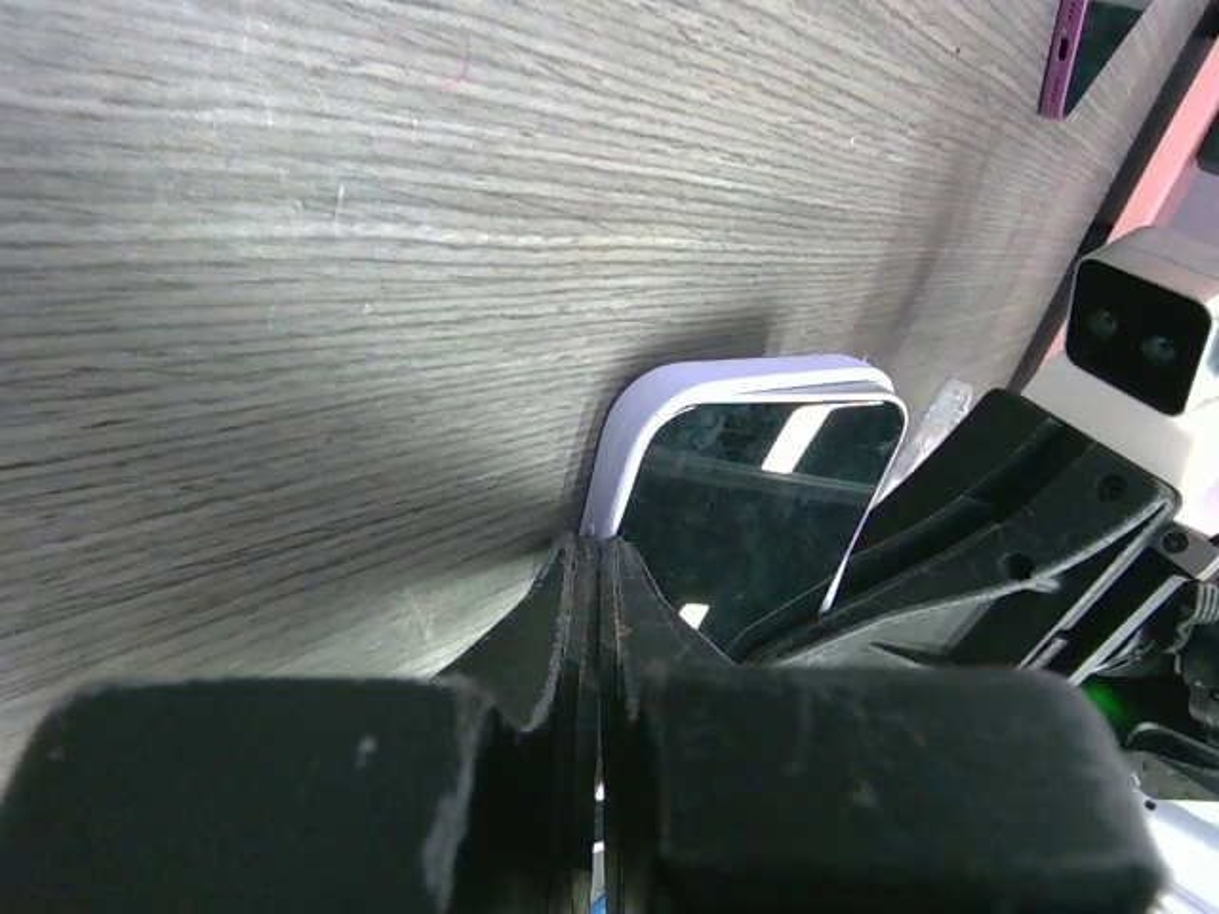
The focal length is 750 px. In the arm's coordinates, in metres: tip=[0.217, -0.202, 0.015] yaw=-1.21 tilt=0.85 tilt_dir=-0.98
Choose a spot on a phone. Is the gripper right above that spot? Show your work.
Phone: at (743, 467)
Where the gripper would land: (566, 534)
Error right in the image ~ 0.029 m
Error up in the image ~ 0.012 m
Image right, in the arm's axes = (cos(yaw), sin(yaw)) = (cos(-1.21), sin(-1.21)) = (0.353, -0.936)
Image up, in the arm's axes = (-sin(yaw), cos(yaw)) = (0.936, 0.353)
Move = error right * image right + error up * image up = 0.029 * (0.353, -0.936) + 0.012 * (0.936, 0.353) = (0.021, -0.023) m
Goal = tip + move = (0.217, -0.202) + (0.021, -0.023) = (0.238, -0.225) m
Length of the move = sqrt(0.021**2 + (-0.023)**2) = 0.031 m
Lined up (within 0.02 m)? 0.031 >= 0.02, so no
